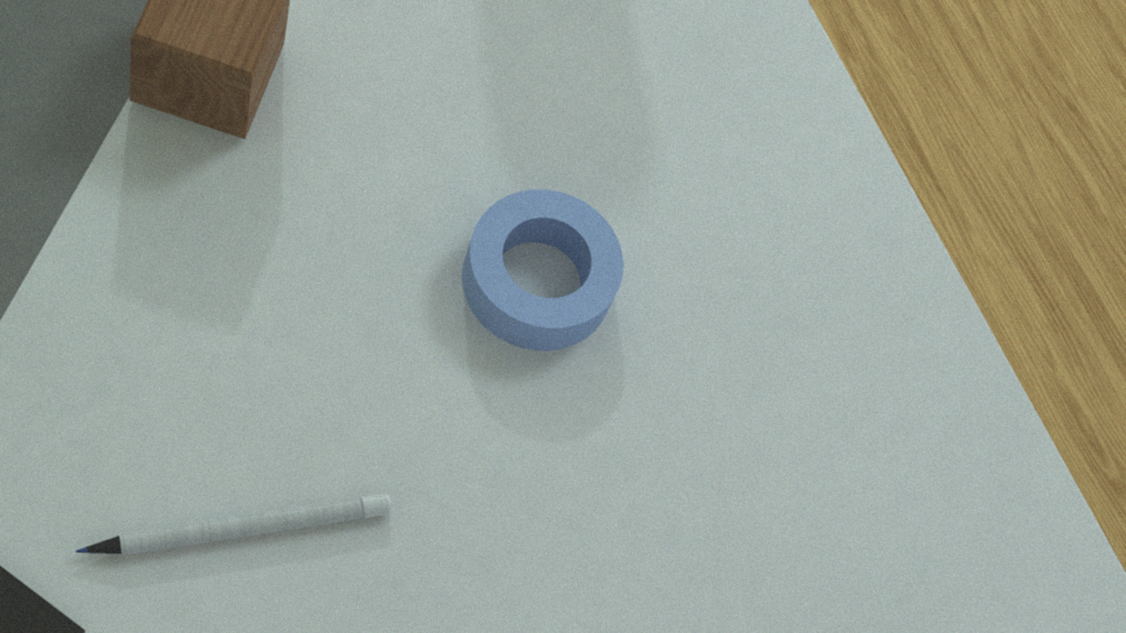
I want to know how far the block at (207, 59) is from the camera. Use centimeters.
Looks like 69.5 centimeters.
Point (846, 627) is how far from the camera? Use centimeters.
Point (846, 627) sits about 69.7 centimeters away.
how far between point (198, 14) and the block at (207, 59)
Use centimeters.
roughly 1.8 centimeters
